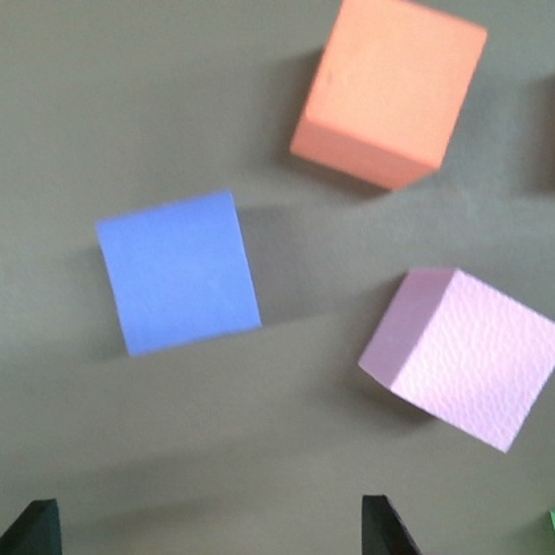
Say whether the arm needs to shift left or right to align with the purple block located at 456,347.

Right.

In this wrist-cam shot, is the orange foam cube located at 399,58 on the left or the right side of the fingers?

Going by the photo, right.

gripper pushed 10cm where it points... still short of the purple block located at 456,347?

No

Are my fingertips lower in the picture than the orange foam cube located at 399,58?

Yes.

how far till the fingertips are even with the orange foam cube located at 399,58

68mm or so.

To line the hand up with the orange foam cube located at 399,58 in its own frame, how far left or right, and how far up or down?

It's 76mm right and 163mm up in the gripper's frame.

